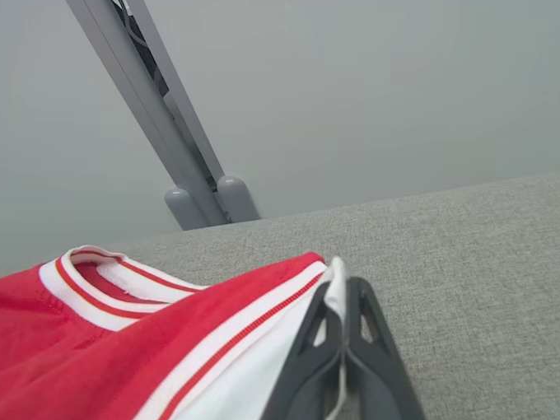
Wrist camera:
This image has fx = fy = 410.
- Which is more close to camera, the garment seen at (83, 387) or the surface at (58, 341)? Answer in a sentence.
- The garment seen at (83, 387) is nearer the lens.
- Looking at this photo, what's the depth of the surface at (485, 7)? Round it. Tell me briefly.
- Depth: 39cm.
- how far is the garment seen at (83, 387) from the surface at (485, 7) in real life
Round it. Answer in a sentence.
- It's about 44cm.
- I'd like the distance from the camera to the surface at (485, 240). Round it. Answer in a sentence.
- It's roughly 21cm from the lens.
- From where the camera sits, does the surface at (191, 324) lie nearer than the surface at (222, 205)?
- Yes
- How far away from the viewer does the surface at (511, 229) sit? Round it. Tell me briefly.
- 21cm or so.
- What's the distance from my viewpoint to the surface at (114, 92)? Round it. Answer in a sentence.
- That's 51cm.
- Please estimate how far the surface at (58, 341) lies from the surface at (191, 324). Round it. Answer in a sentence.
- I'd say 8cm.
